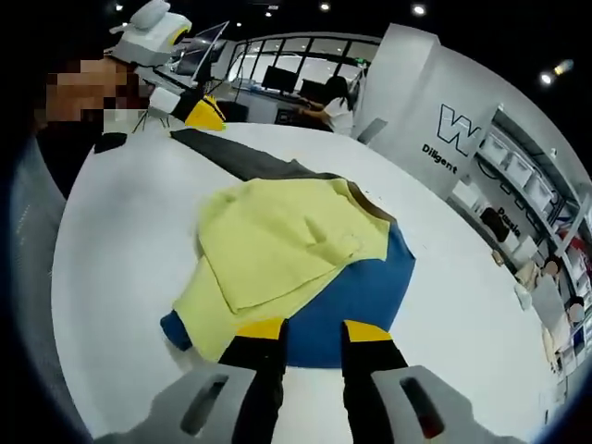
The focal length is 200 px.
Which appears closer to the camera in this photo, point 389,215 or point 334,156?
point 389,215

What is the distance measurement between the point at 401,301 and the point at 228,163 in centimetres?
25.9

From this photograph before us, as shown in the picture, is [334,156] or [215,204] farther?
[334,156]

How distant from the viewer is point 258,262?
0.14 m

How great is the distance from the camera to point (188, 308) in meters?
0.10

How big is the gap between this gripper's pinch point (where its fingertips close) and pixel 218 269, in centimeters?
8.0

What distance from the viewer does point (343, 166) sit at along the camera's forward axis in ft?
1.14

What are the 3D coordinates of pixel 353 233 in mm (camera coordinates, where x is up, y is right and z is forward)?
(-2, 49, 202)

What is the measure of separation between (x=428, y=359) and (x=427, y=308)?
56 mm

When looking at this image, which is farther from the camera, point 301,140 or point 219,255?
point 301,140

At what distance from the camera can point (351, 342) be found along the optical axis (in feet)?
0.25

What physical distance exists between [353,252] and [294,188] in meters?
0.10

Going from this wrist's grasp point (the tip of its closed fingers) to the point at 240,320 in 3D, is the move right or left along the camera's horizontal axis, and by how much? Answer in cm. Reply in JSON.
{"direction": "left", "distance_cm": 5.3}

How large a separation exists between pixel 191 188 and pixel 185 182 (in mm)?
16

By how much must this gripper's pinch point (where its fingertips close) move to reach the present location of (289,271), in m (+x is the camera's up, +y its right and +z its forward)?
(0.025, -0.025, 0.019)

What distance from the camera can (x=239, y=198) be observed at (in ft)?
0.62

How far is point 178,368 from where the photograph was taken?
7.4cm

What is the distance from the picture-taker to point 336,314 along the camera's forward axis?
0.13 m

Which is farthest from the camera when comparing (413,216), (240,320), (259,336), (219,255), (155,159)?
(413,216)

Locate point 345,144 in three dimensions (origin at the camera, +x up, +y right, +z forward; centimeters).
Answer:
(23.0, 10.2, 47.7)

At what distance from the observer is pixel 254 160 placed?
25.6 centimetres

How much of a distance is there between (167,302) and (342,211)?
0.20m

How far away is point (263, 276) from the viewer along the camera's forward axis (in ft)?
0.45

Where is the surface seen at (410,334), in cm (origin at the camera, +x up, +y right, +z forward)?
(-9.0, 9.0, 13.6)

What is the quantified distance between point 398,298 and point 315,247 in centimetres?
8.9

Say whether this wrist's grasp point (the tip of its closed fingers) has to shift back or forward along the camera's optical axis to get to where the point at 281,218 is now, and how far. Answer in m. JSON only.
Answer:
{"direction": "forward", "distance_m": 0.055}

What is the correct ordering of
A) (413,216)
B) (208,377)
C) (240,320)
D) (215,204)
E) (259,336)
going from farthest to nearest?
(413,216), (215,204), (240,320), (259,336), (208,377)
